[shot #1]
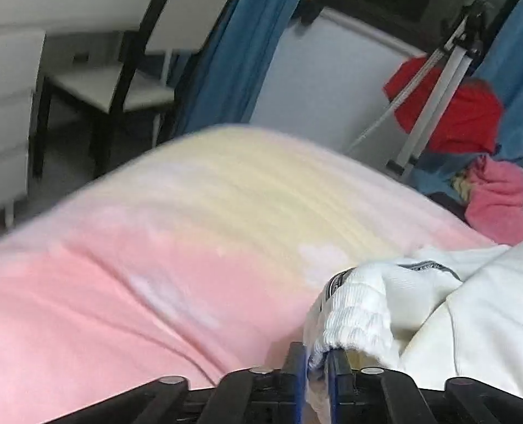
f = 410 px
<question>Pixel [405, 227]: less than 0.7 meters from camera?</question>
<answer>yep</answer>
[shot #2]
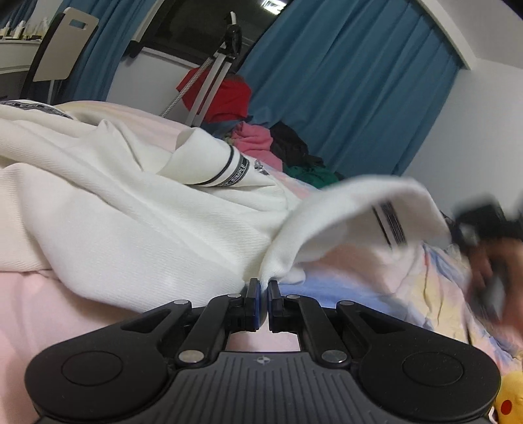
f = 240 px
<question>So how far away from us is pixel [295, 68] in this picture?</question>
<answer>The distance from the camera to pixel [295, 68] is 1.41 meters.</answer>
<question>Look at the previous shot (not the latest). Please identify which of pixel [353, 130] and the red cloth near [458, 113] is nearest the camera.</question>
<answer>The nearer to the camera, of pixel [353, 130] and the red cloth near [458, 113], is the red cloth near [458, 113].</answer>
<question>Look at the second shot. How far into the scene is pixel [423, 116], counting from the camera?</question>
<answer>Pixel [423, 116] is at a depth of 1.74 meters.</answer>
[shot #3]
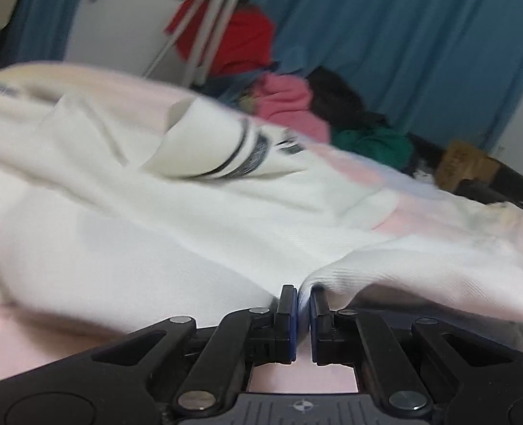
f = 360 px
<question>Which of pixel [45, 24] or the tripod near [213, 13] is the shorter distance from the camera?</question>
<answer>Looking at pixel [45, 24] and the tripod near [213, 13], what sits nearer the lens is the tripod near [213, 13].</answer>
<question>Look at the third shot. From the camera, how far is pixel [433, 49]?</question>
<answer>Pixel [433, 49] has a depth from the camera of 1.63 meters.</answer>
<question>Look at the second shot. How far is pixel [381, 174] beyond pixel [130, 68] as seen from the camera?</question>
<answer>The front-to-back separation from pixel [130, 68] back to pixel [381, 174] is 0.80 meters.</answer>
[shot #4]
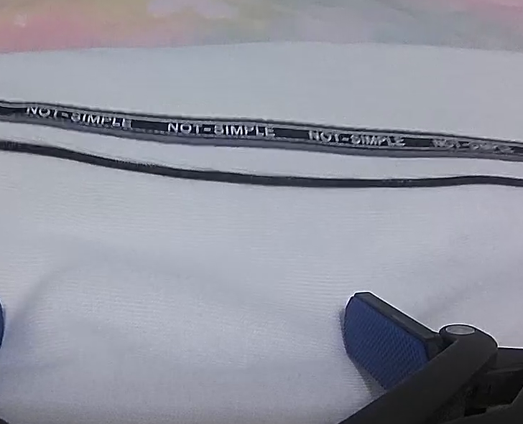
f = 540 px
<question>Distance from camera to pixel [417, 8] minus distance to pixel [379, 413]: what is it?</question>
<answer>Seen from the camera, pixel [417, 8] lies further off than pixel [379, 413] by about 0.29 meters.</answer>
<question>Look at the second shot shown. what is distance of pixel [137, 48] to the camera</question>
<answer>The estimated depth of pixel [137, 48] from the camera is 1.14 meters.</answer>
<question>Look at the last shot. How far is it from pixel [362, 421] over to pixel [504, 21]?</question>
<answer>The Euclidean distance from pixel [362, 421] to pixel [504, 21] measures 0.38 meters.</answer>
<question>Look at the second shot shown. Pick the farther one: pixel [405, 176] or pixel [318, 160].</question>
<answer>Of the two, pixel [405, 176] and pixel [318, 160], the farther is pixel [405, 176].</answer>
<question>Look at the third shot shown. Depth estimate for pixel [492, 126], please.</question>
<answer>The distance from the camera to pixel [492, 126] is 1.90 meters.</answer>
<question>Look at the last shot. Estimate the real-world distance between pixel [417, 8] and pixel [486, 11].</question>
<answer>The straight-line distance between pixel [417, 8] and pixel [486, 11] is 0.06 meters.</answer>
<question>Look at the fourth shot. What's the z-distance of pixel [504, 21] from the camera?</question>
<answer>From the lens, pixel [504, 21] is about 0.37 meters away.</answer>
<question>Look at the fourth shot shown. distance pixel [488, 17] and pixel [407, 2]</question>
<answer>Pixel [407, 2] lies at a distance from pixel [488, 17] of about 0.07 meters.</answer>
